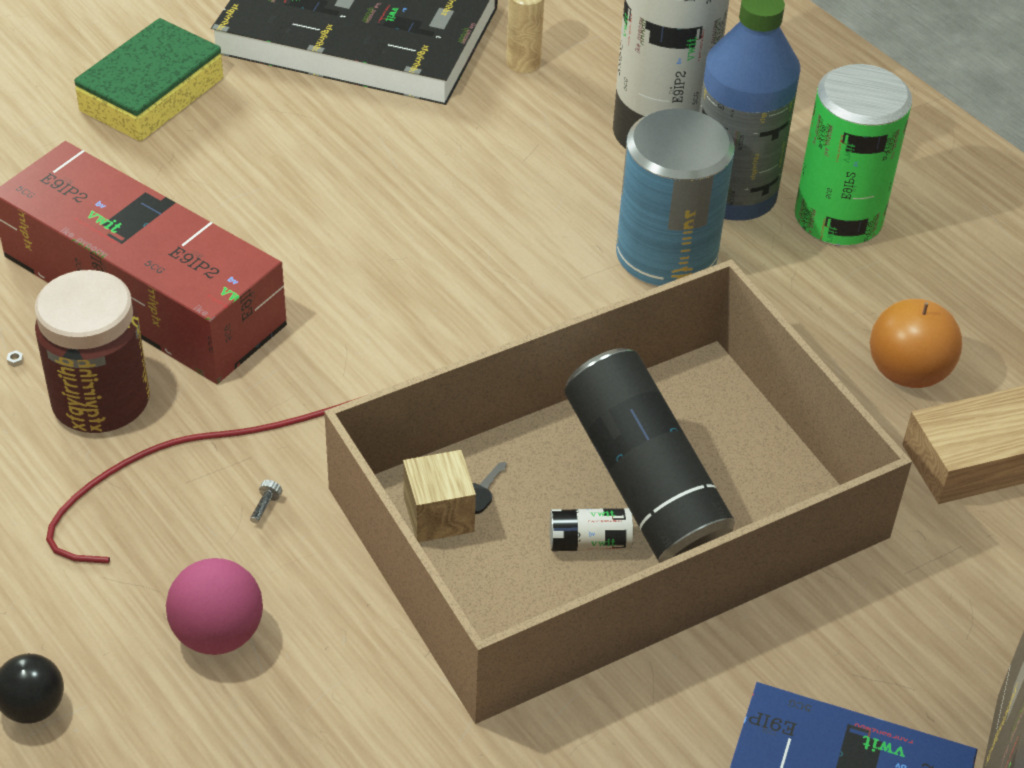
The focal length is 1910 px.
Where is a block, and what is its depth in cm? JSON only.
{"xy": [439, 496], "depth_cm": 117.2}
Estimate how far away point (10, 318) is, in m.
1.323
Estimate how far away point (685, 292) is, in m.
1.270
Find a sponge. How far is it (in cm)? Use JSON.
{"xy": [149, 79], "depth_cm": 145.6}
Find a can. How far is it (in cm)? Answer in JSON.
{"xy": [647, 454], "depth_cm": 116.5}
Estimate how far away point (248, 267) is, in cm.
127.6
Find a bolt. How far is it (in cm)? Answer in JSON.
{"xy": [267, 494], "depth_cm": 121.1}
